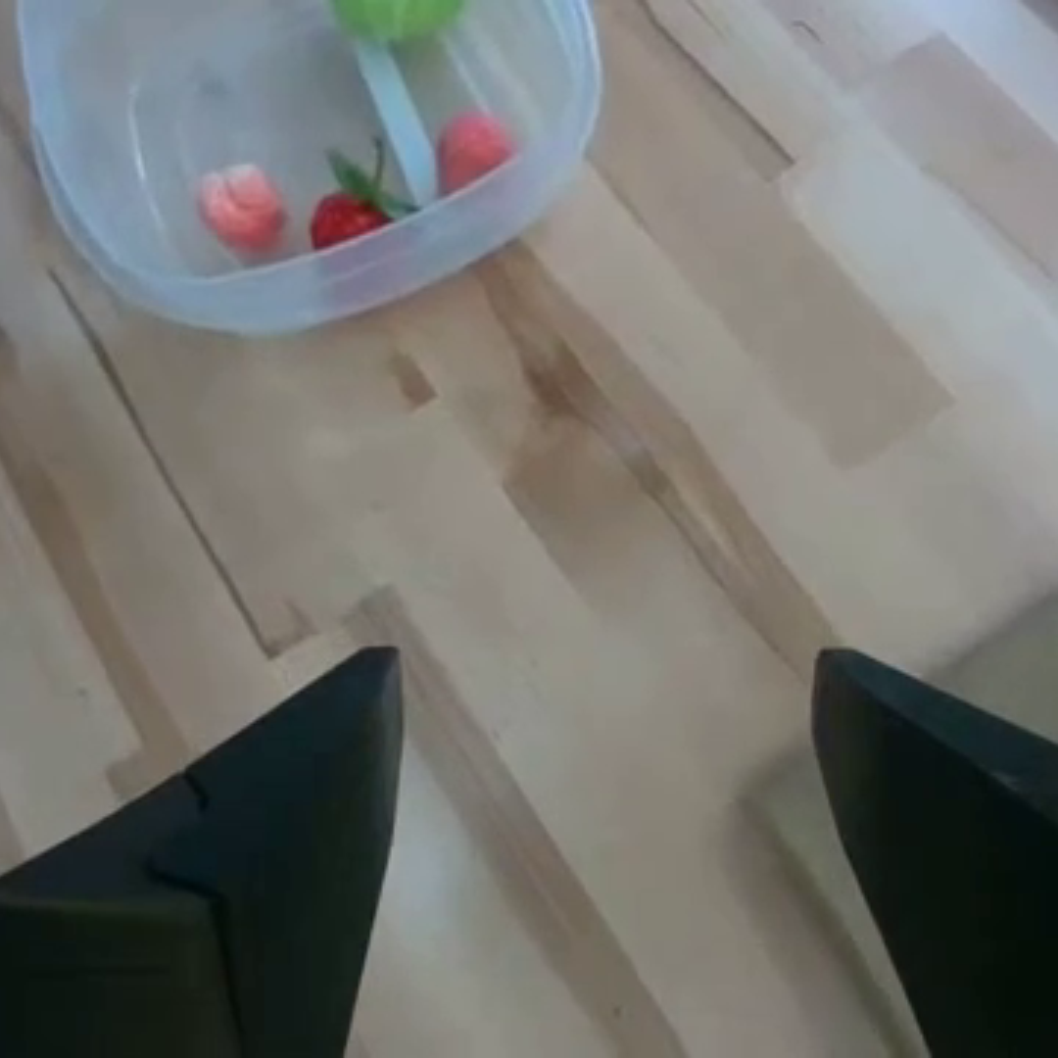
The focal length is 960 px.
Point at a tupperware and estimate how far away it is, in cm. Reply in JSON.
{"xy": [183, 86], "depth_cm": 35.2}
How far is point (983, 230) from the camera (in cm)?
31.4
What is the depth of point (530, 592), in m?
0.290
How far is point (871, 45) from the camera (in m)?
0.338
